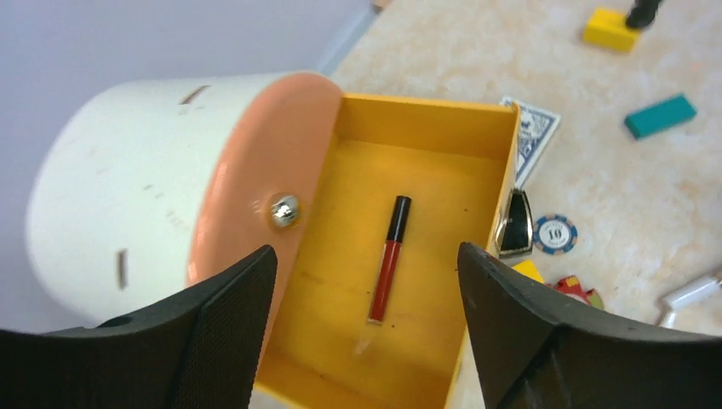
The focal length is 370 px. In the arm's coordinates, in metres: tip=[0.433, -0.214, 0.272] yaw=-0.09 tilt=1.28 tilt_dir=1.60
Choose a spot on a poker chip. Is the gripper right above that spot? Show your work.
Poker chip: at (555, 234)
Going straight down, the gripper lands at: (443, 300)
Error right in the picture ~ 0.095 m
Error up in the picture ~ 0.069 m
Picture right, in the arm's axes = (cos(yaw), sin(yaw)) = (cos(-0.09), sin(-0.09)) = (0.996, -0.090)
Picture up, in the arm's axes = (-sin(yaw), cos(yaw)) = (0.090, 0.996)
Move = error right * picture right + error up * picture up = 0.095 * (0.996, -0.090) + 0.069 * (0.090, 0.996) = (0.101, 0.060) m
Goal = tip + move = (0.433, -0.214) + (0.101, 0.060) = (0.534, -0.154) m
Distance to move = sqrt(0.101**2 + 0.060**2) = 0.117 m
Lined up (within 0.02 m)? 0.117 >= 0.02, so no
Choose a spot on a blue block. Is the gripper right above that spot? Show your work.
Blue block: at (670, 112)
Going straight down, the gripper lands at: (443, 300)
Error right in the picture ~ 0.213 m
Error up in the picture ~ 0.173 m
Picture right, in the arm's axes = (cos(yaw), sin(yaw)) = (cos(-0.09), sin(-0.09)) = (0.996, -0.090)
Picture up, in the arm's axes = (-sin(yaw), cos(yaw)) = (0.090, 0.996)
Move = error right * picture right + error up * picture up = 0.213 * (0.996, -0.090) + 0.173 * (0.090, 0.996) = (0.228, 0.153) m
Goal = tip + move = (0.433, -0.214) + (0.228, 0.153) = (0.661, -0.061) m
Distance to move = sqrt(0.228**2 + 0.153**2) = 0.275 m
Lined up (within 0.02 m)? 0.275 >= 0.02, so no
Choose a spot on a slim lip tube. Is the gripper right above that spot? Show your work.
Slim lip tube: at (397, 226)
Going straight down, the gripper lands at: (443, 300)
Error right in the picture ~ -0.030 m
Error up in the picture ~ 0.060 m
Picture right, in the arm's axes = (cos(yaw), sin(yaw)) = (cos(-0.09), sin(-0.09)) = (0.996, -0.090)
Picture up, in the arm's axes = (-sin(yaw), cos(yaw)) = (0.090, 0.996)
Move = error right * picture right + error up * picture up = -0.030 * (0.996, -0.090) + 0.060 * (0.090, 0.996) = (-0.024, 0.062) m
Goal = tip + move = (0.433, -0.214) + (-0.024, 0.062) = (0.409, -0.152) m
Distance to move = sqrt((-0.024)**2 + 0.062**2) = 0.066 m
Lined up (within 0.02 m)? 0.066 >= 0.02, so no
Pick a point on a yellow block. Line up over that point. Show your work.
Yellow block: at (608, 33)
Going straight down, the gripper lands at: (443, 300)
Error right in the picture ~ 0.182 m
Error up in the picture ~ 0.272 m
Picture right, in the arm's axes = (cos(yaw), sin(yaw)) = (cos(-0.09), sin(-0.09)) = (0.996, -0.090)
Picture up, in the arm's axes = (-sin(yaw), cos(yaw)) = (0.090, 0.996)
Move = error right * picture right + error up * picture up = 0.182 * (0.996, -0.090) + 0.272 * (0.090, 0.996) = (0.206, 0.255) m
Goal = tip + move = (0.433, -0.214) + (0.206, 0.255) = (0.639, 0.041) m
Distance to move = sqrt(0.206**2 + 0.255**2) = 0.328 m
Lined up before moving (within 0.02 m)? 0.328 >= 0.02, so no
